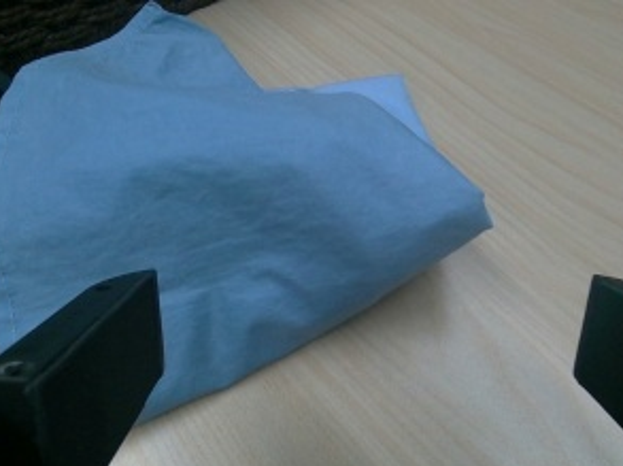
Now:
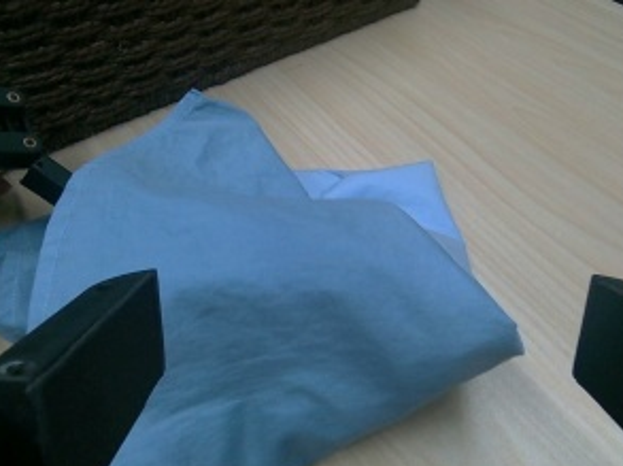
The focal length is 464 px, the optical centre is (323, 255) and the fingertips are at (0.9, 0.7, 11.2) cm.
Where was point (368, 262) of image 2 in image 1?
[331, 137]
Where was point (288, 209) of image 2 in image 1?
[251, 99]
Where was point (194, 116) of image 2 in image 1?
[153, 29]
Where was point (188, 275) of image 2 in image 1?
[144, 154]
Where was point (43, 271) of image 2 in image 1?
out of view
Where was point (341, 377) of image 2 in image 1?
[307, 257]
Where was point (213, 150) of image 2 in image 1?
[175, 61]
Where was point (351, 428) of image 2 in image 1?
[321, 312]
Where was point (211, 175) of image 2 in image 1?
[173, 85]
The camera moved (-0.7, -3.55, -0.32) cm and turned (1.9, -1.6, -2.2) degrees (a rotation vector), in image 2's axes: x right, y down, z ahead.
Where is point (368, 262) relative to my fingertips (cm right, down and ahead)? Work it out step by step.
Match in image 1: (331, 137)
Lens distortion: small
With the camera's turn undone = (331, 137) rotated by (-1.9, 1.6, 2.2) degrees = (348, 154)
Parallax in y = 154 − 262 = -108 px
Pixels from centre = 154 − 255 = -101 px
Depth = (focal length × move down − pixels from centre × move ahead) / parallax = (464 × (-3.55) − (-101) × (-0.32)) / (-108) = (-1647.2 − 32.32) / (-108) = -1679.52 / (-108) = 15.6 cm
Right of the camera = (x − centre x) × depth / focal length = (368 − 323) × 15.6 / 464 = 1.5 cm
Down from the camera = (y − centre y) × depth / focal length = (262 − 255) × 15.6 / 464 = 0.2 cm
Offset = (right, down, depth) − fingertips = (1.5, 0.2, 15.6) − (0.9, 0.7, 11.2) = (0.6, -0.5, 4.4) cm
Would the fingertips close on that exact spot? no
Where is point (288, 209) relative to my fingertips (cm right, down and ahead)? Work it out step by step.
Match in image 1: (251, 99)
Lens distortion: small
With the camera's turn undone = (251, 99) rotated by (-1.9, 1.6, 2.2) degrees = (271, 114)
Parallax in y = 114 − 209 = -95 px
Pixels from centre = 114 − 255 = -141 px
Depth = (focal length × move down − pixels from centre × move ahead) / parallax = (464 × (-3.55) − (-141) × (-0.32)) / (-95) = (-1647.2 − 45.12) / (-95) = -1692.32 / (-95) = 17.8 cm
Right of the camera = (x − centre x) × depth / focal length = (288 − 323) × 17.8 / 464 = -1.3 cm
Down from the camera = (y − centre y) × depth / focal length = (209 − 255) × 17.8 / 464 = -1.8 cm
Offset = (right, down, depth) − fingertips = (-1.3, -1.8, 17.8) − (0.9, 0.7, 11.2) = (-2.2, -2.5, 6.6) cm
Would the fingertips close on that exact spot? no
